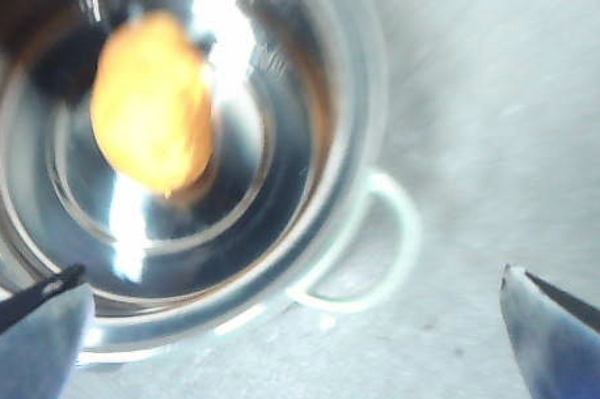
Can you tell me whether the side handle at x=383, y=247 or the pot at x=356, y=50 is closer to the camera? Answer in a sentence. Of the side handle at x=383, y=247 and the pot at x=356, y=50, the shallower in depth is the pot.
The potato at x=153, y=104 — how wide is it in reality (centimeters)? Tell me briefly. The true width of the potato at x=153, y=104 is 6.4 cm.
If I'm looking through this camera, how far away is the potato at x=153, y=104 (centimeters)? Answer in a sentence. The potato at x=153, y=104 appears at a camera distance of 29.8 cm.
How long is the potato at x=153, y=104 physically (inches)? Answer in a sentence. From one end to the other, the potato at x=153, y=104 is roughly 3.9 in.
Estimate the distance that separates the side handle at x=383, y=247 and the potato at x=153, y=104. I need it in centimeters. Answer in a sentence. The Euclidean distance from the side handle at x=383, y=247 to the potato at x=153, y=104 measures 18.1 cm.
